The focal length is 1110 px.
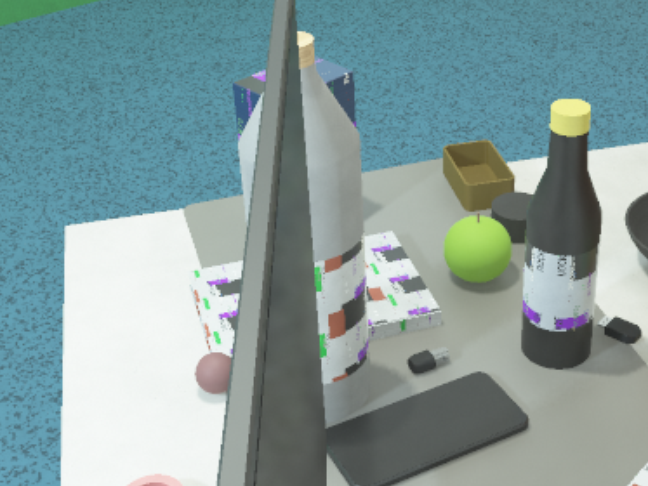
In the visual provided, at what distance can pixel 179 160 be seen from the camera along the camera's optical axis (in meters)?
2.908

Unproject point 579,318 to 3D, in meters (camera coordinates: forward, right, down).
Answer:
(0.907, 0.209, 0.062)

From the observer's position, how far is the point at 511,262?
3.506ft

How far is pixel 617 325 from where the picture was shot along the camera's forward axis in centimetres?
96.2

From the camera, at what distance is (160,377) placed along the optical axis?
3.146 feet

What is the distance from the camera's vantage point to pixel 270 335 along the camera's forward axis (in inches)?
13.67

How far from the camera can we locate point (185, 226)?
1.159m

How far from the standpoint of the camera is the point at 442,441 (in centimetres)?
86.0

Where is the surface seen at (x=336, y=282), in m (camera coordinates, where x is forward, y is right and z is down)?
(0.829, 0.009, 0.029)

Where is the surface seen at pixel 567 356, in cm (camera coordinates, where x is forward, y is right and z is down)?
(92.6, 20.3, 9.5)

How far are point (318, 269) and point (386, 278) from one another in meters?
0.223

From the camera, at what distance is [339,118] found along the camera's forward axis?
784mm

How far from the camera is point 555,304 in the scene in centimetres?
89.8
